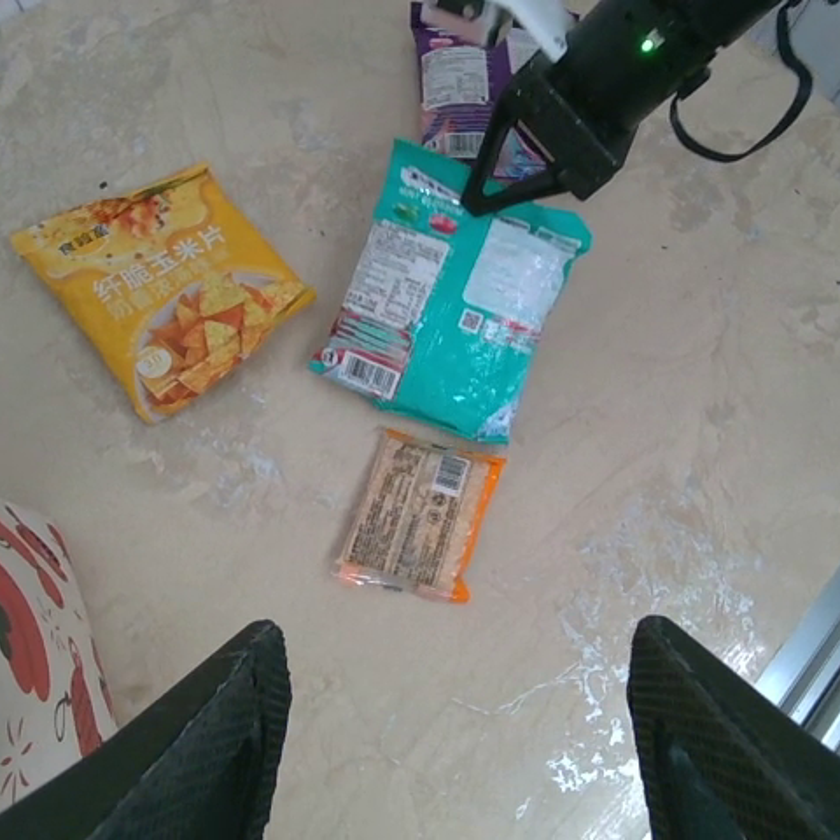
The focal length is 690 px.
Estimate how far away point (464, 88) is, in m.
0.502
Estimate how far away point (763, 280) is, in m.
0.517
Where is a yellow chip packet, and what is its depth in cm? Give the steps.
Location: (160, 289)
Endpoints: (85, 332), (242, 215)
Size in the image = √((242 − 85)² + (332 − 215)²) = 196 px
True size ≈ 12.7 cm
Depth = focal length × true size ÷ size in the image = 690 × 12.7 ÷ 196 = 44.7 cm
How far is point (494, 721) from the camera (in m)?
0.383
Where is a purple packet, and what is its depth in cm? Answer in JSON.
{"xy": [457, 69], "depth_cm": 51.0}
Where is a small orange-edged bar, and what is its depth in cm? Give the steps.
Location: (417, 511)
Endpoints: (399, 590), (439, 445)
Size in the image = √((439 − 399)² + (590 − 445)²) = 150 px
True size ≈ 8.9 cm
Depth = focal length × true size ÷ size in the image = 690 × 8.9 ÷ 150 = 40.9 cm
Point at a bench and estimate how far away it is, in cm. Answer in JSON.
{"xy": [737, 438], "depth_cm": 46.7}
